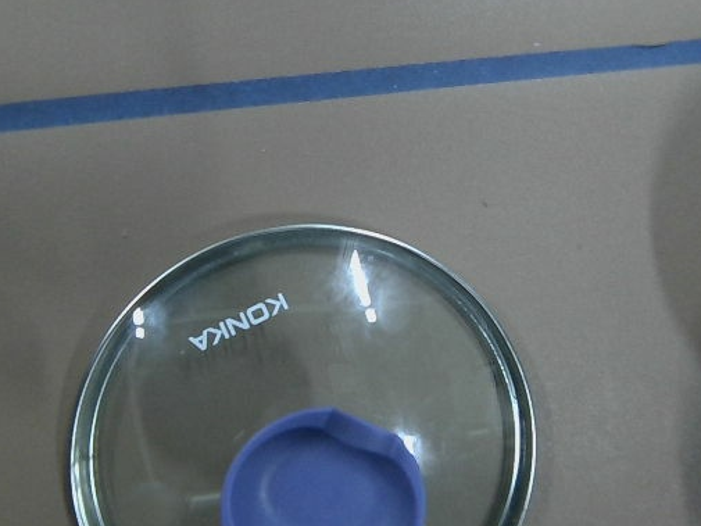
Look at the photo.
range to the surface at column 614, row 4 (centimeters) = 25.7
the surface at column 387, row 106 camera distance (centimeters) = 24.7
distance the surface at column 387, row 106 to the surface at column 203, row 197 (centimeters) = 7.8
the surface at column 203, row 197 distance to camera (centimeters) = 24.0
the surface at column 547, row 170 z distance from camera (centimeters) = 25.5
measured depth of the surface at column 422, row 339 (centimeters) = 25.1
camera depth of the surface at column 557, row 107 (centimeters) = 25.5
